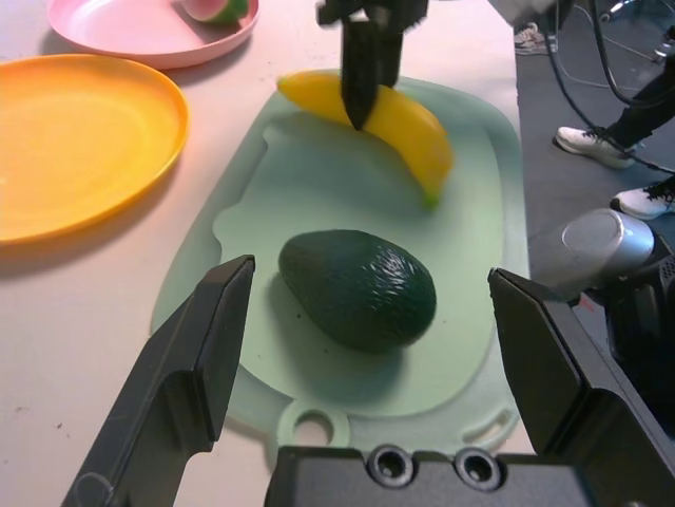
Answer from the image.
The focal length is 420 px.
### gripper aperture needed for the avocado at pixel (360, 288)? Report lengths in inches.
To fit around the avocado at pixel (360, 288), the fingers should spread 2.0 in.

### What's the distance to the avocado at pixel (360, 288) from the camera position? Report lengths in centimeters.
Along the camera's viewing axis, the avocado at pixel (360, 288) is 17.7 cm out.

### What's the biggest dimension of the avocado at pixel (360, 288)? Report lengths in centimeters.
Based on the photo, the length of the avocado at pixel (360, 288) is estimated at 8.3 cm.

